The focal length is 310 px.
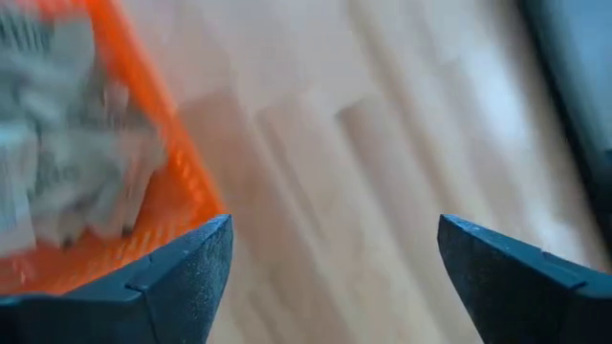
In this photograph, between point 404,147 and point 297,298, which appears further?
point 404,147

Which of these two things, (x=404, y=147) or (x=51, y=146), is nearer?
(x=51, y=146)

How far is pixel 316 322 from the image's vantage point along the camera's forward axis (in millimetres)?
208

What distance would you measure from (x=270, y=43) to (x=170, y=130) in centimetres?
8.3

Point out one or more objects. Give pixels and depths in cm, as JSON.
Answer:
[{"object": "bin wall", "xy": [186, 195], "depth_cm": 18.1}]

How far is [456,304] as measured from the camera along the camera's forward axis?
242 mm

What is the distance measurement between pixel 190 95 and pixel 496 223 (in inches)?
9.86

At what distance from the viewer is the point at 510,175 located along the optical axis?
0.846 ft

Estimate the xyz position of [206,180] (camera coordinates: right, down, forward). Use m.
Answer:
(-0.063, 0.004, 0.186)

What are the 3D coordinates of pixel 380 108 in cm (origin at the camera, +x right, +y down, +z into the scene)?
(4.9, -4.7, 22.2)

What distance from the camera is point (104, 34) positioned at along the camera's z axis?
0.165 m

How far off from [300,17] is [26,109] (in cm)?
15.6

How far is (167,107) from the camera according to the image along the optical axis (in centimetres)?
17.9

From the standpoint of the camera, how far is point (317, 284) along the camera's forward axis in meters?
0.208

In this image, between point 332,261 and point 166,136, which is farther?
point 332,261

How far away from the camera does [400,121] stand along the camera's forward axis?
227 mm

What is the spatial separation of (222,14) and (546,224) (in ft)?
1.011

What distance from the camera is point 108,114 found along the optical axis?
141 mm
